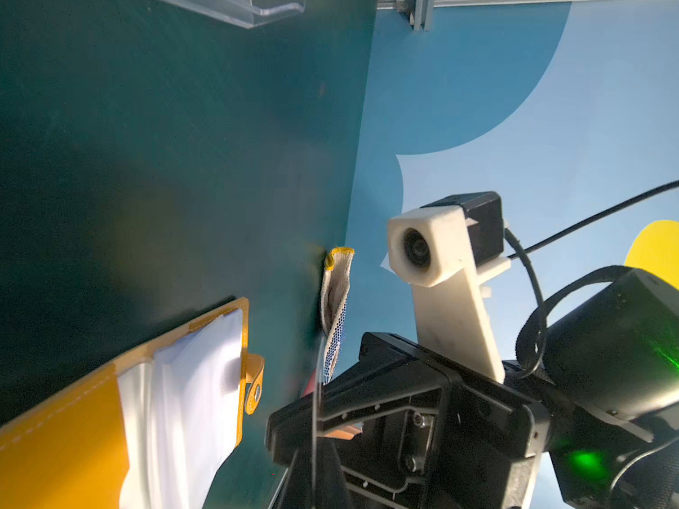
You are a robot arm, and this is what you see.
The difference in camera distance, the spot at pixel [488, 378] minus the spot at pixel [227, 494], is -0.06 meters.
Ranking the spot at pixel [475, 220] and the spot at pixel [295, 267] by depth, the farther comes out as the spot at pixel [295, 267].
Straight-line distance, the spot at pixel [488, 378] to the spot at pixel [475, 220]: 0.07 meters.
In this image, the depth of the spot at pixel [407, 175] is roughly 0.65 meters.
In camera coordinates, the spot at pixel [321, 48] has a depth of 0.30 meters.
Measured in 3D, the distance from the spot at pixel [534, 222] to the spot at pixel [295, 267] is 0.52 meters.
